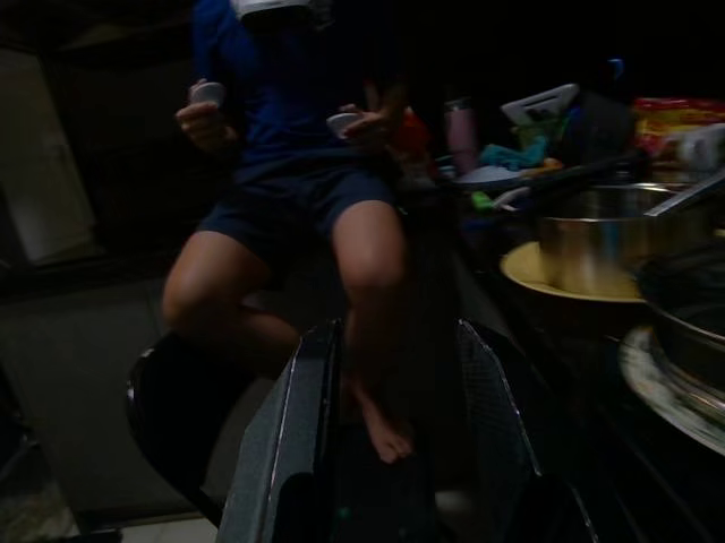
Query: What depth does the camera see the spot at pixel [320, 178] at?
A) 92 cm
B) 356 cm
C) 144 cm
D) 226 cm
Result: A
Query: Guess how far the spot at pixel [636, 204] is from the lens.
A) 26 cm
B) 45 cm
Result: B
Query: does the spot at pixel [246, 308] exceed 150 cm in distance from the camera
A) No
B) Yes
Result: A
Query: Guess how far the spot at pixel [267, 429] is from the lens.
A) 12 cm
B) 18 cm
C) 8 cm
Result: C
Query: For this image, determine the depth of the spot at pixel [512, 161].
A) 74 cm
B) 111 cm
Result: B
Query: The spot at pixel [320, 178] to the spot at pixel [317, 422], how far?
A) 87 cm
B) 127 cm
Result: A
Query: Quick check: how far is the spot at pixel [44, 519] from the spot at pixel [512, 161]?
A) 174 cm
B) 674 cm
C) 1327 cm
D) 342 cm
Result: A
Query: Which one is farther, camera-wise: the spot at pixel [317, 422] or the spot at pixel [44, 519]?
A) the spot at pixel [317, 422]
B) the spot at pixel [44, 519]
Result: B
